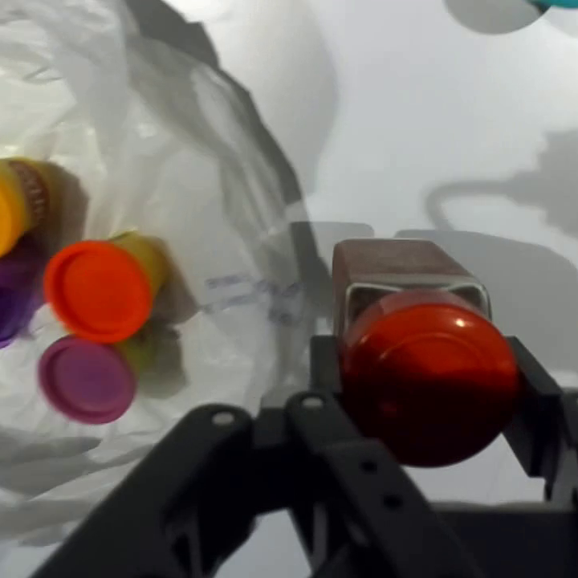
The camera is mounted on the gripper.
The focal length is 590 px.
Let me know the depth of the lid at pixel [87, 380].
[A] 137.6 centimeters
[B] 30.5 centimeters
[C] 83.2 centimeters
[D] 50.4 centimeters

[B]

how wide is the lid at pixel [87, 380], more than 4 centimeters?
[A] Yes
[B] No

[A]

